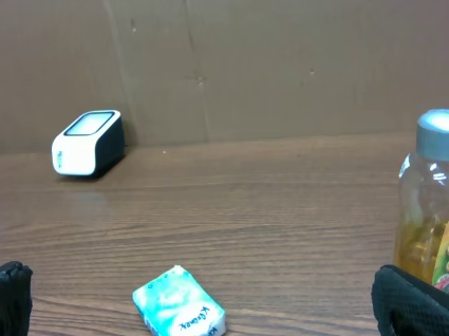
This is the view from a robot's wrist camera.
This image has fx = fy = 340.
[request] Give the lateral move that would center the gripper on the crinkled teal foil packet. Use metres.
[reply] left: 0.022
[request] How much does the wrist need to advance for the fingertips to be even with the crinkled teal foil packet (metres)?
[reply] 0.124
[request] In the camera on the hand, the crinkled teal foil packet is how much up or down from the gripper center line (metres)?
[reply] down: 0.158
